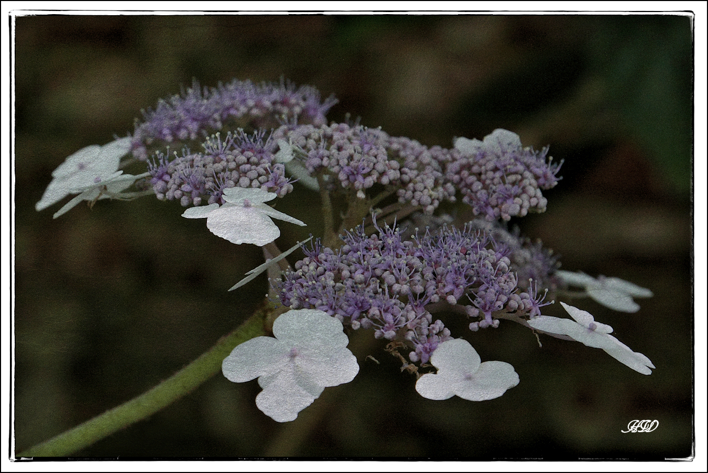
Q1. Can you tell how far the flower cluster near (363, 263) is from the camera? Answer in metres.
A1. Roughly 0.194 m

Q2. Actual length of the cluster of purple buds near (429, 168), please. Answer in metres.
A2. Roughly 0.070 m

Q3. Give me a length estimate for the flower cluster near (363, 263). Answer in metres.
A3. Roughly 0.140 m

